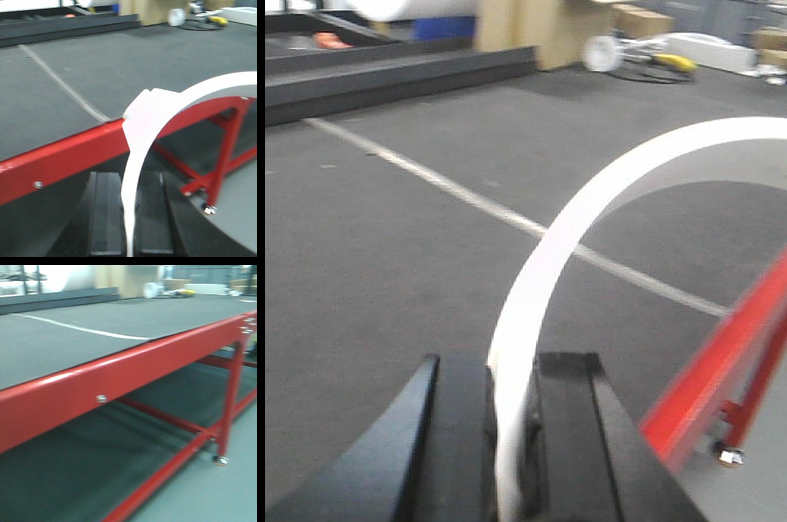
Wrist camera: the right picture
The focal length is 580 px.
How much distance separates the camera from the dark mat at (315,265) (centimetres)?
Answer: 70.7 cm
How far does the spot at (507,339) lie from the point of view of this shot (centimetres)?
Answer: 13.4 cm
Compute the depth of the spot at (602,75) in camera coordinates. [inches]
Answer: 69.7 in
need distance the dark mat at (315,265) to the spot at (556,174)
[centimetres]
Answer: 49.2 cm
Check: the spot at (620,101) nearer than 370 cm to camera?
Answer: yes
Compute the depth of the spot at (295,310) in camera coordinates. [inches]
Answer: 24.7 in
